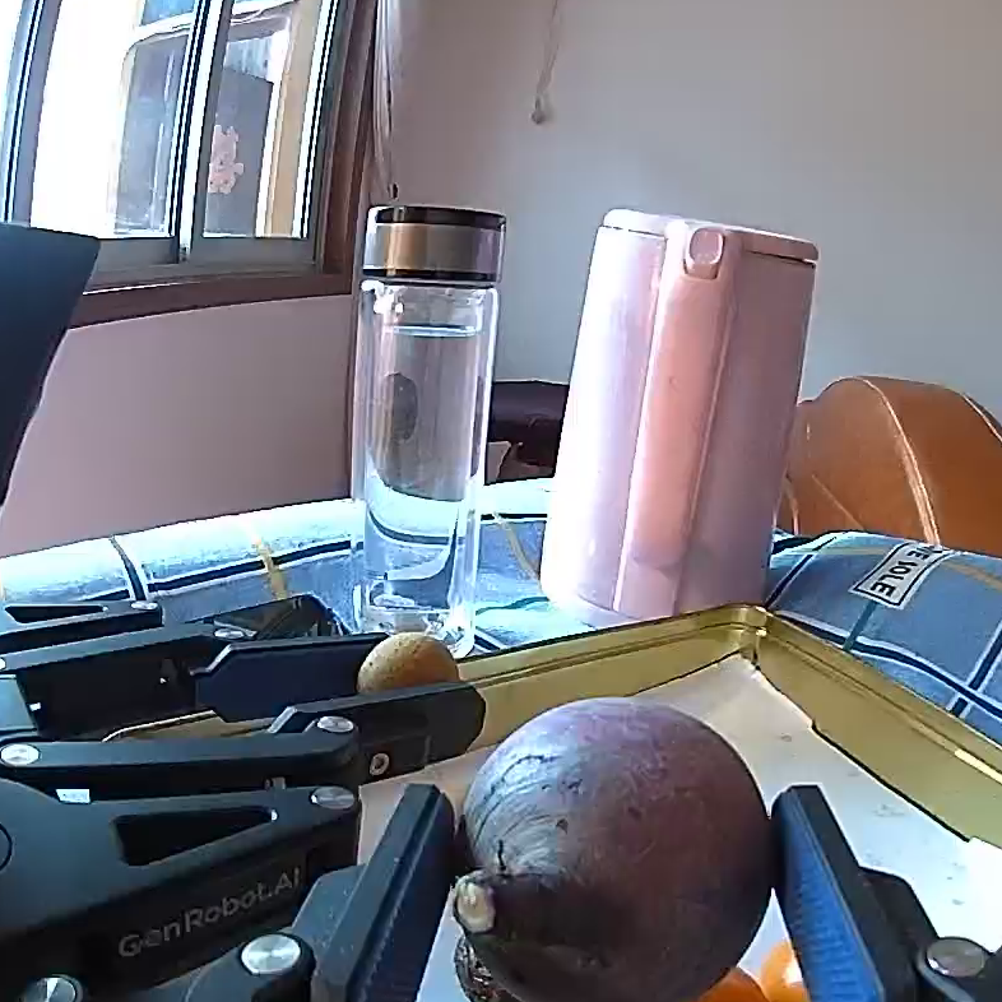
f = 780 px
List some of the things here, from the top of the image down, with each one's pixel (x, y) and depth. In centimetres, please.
- clear glass bottle: [426, 319], 31.5 cm
- pink plastic pitcher: [683, 390], 32.3 cm
- round brown fruit: [411, 660], 18.2 cm

